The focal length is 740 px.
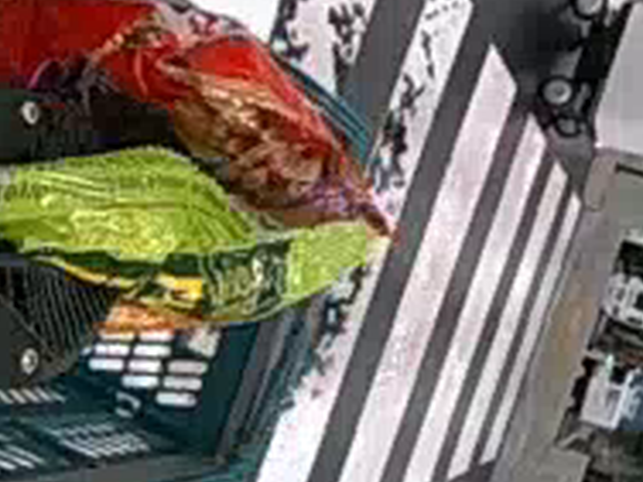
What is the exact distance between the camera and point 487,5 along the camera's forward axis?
9.747 ft

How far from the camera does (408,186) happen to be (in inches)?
111.18

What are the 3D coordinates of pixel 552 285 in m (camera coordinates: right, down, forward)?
(1.908, 0.367, 6.043)

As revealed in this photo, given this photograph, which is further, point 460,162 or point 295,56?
point 460,162

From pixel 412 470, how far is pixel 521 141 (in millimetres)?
1883

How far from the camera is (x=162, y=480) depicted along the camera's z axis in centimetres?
33.5

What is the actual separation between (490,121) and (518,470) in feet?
12.715

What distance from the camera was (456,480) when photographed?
16.561ft

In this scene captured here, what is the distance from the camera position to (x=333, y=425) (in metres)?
2.893

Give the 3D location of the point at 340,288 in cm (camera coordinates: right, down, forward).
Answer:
(6.9, 16.7, 259.0)

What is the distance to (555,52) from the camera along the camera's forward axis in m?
4.080

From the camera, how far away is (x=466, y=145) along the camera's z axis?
10.671ft

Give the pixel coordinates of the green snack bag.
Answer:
(124,203)

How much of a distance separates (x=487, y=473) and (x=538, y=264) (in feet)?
6.029

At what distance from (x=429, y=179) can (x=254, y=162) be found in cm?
280.2

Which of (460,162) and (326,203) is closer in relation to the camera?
(326,203)

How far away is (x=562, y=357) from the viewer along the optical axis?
22.129 feet

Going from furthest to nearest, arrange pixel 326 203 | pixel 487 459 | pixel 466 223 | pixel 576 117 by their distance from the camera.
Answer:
pixel 487 459 → pixel 576 117 → pixel 466 223 → pixel 326 203
